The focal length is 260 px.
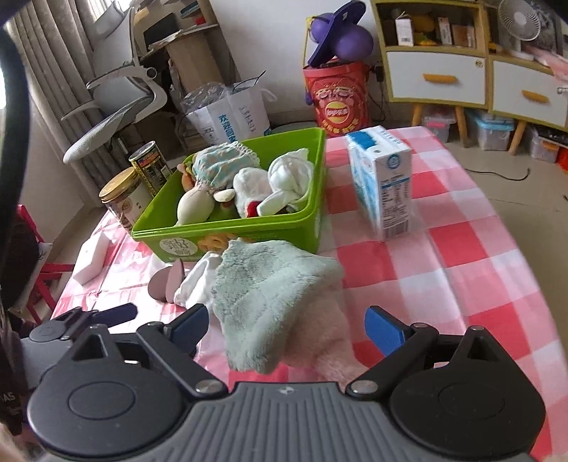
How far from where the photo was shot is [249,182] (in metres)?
0.301

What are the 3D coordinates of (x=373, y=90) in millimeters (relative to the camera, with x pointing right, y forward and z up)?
(382, 974, 690)

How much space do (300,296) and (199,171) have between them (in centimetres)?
23.9

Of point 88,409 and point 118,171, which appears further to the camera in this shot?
point 118,171

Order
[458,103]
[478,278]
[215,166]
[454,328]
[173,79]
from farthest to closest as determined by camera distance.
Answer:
1. [173,79]
2. [458,103]
3. [215,166]
4. [478,278]
5. [454,328]

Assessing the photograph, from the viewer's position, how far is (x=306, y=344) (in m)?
0.159

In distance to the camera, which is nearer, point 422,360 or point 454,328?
point 422,360

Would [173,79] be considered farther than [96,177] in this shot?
No

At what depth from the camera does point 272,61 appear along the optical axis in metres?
1.105

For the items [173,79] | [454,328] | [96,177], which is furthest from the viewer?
[96,177]

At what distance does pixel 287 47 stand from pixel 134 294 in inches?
49.60

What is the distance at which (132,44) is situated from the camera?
0.793 metres

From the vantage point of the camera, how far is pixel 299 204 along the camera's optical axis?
27.4 cm

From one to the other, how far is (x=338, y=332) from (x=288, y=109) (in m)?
1.384

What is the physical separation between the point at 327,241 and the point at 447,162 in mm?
239

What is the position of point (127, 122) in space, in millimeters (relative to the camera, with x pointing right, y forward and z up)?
(-694, 912, 546)

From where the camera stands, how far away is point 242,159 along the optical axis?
0.323 metres

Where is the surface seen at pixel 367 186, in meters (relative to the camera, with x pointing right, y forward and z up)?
(0.080, 0.250, 0.060)

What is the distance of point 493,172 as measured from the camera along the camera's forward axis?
0.713 meters

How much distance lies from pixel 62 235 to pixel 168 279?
1686 mm

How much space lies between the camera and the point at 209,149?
1.155 ft

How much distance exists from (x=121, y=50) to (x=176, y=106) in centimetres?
45.7

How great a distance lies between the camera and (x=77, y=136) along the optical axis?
1.127 metres
